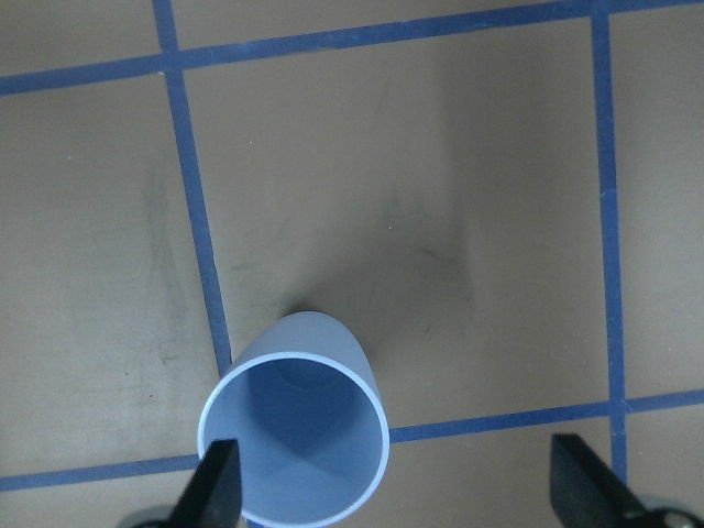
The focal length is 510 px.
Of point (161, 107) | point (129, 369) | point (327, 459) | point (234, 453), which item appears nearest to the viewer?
point (234, 453)

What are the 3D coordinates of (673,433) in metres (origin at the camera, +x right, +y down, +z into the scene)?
(0.204, 0.108, 0.325)

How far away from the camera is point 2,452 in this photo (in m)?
0.320

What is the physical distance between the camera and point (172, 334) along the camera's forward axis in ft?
1.009

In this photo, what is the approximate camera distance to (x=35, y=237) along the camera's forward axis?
29.5cm

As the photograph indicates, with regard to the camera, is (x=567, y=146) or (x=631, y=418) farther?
(x=631, y=418)

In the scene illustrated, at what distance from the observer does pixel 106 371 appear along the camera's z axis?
311mm

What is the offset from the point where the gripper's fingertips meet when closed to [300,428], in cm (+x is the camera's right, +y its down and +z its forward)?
(-4.1, 3.3, 12.3)

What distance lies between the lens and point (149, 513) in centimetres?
32.9

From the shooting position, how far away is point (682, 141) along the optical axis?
0.291 meters

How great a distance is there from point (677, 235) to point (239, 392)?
0.870 feet

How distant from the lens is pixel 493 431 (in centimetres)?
32.3

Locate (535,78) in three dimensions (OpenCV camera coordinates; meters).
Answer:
(0.100, -0.103, 0.283)

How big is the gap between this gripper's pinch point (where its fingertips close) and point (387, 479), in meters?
0.186

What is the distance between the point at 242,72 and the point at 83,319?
17.3cm

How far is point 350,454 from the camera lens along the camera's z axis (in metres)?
0.246

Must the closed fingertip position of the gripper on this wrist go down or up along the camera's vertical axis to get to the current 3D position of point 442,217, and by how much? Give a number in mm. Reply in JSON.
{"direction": "up", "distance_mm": 85}

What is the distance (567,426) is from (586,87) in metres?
0.204

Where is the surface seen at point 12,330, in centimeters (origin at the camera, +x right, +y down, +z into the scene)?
(-20.5, 4.0, 30.5)

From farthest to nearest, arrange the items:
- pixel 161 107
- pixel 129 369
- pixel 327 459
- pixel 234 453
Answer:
pixel 129 369
pixel 161 107
pixel 327 459
pixel 234 453

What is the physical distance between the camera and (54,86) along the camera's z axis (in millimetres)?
280

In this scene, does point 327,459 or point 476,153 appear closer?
point 327,459

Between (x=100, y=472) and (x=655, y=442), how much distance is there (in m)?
0.354

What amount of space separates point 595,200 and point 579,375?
10.8cm

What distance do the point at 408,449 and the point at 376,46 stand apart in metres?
0.241

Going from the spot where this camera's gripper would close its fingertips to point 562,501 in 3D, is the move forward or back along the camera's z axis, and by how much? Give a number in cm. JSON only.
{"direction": "back", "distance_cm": 2.3}

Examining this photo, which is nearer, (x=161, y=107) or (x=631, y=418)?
(x=161, y=107)
